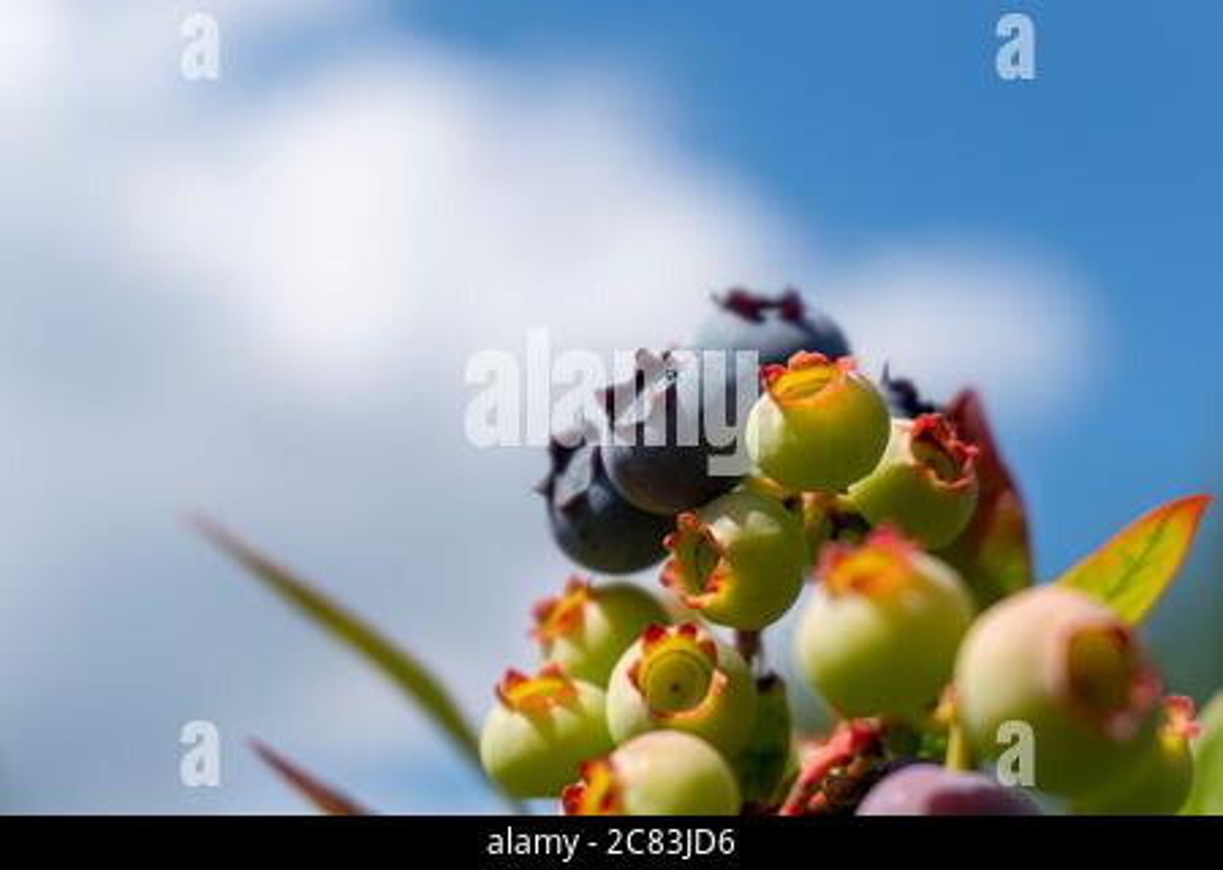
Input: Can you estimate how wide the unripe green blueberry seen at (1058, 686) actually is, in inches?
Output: 0.4 inches
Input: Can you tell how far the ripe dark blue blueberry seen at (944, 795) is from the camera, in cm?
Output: 15.1 centimetres
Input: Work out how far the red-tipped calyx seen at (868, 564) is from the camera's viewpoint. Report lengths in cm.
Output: 15.4 centimetres
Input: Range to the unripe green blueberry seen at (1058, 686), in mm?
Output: 144 millimetres
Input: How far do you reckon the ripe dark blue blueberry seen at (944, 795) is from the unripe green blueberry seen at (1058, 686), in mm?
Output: 11 millimetres
